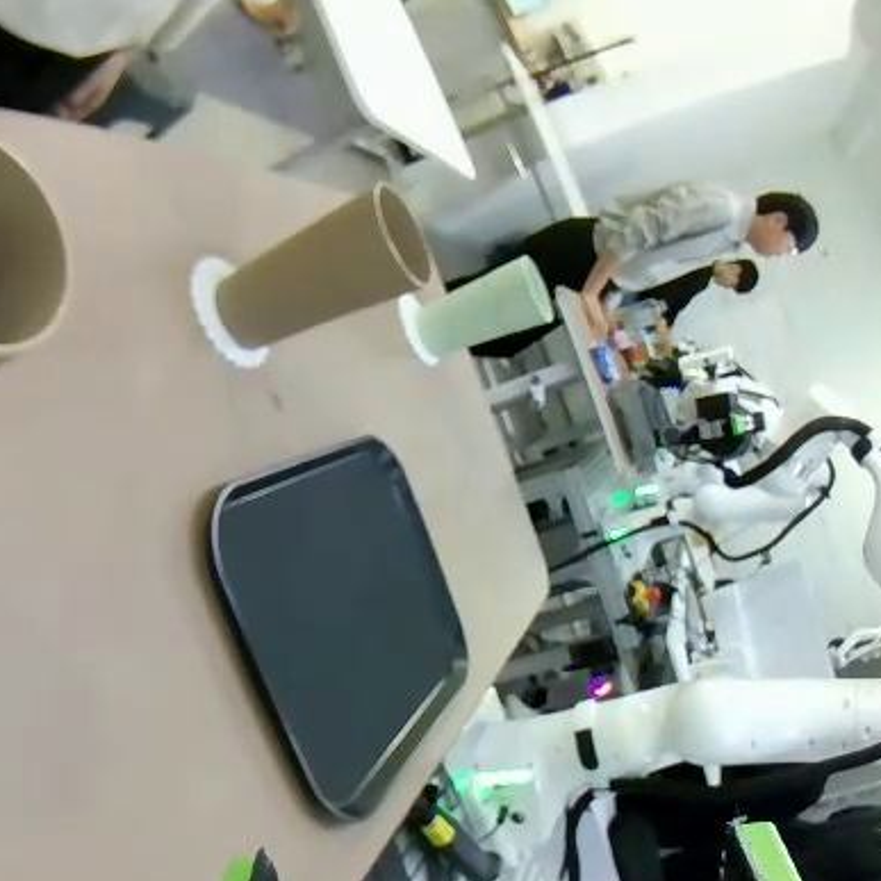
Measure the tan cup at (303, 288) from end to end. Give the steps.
Real span: about 17.1 cm
Edges: (229, 330), (418, 225)
Apparent span = sqrt((418 - 229)^2 + (330 - 225)^2) = 216 px
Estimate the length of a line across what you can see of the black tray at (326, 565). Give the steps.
Real span: about 26.0 cm
Edges: (286, 467), (400, 764)
Apparent span = sqrt((400 - 286)^2 + (764 - 467)^2) = 318 px
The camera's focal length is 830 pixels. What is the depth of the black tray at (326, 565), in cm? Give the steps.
Distance from the camera = focal length * real span / apparent span = 830 * 26.0 / 318 = 67.9 cm
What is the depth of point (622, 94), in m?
3.569
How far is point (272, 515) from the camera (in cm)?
61.8
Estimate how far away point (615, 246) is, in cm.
249.9
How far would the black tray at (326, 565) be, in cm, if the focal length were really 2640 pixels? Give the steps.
Distance from the camera = focal length * real span / apparent span = 2640 * 26.0 / 318 = 215.8 cm
